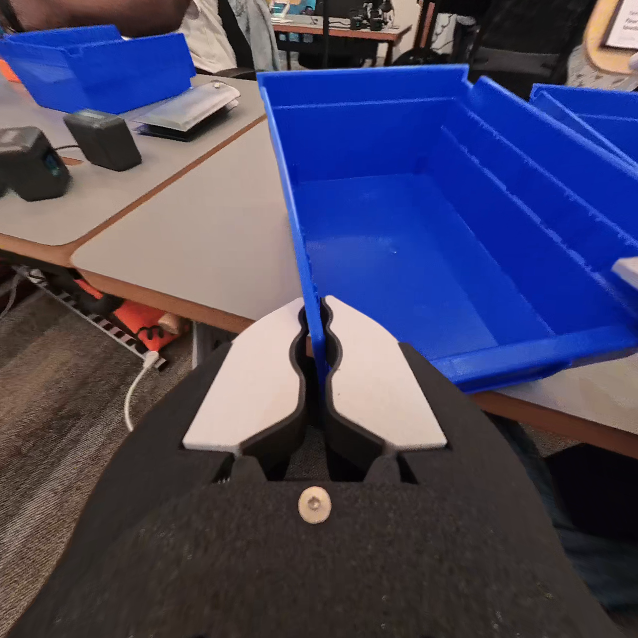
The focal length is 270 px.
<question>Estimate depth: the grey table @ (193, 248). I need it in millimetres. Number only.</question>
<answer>277</answer>
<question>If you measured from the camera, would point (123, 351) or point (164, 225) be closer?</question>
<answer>point (164, 225)</answer>
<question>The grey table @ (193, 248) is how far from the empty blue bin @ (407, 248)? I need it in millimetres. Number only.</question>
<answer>217</answer>
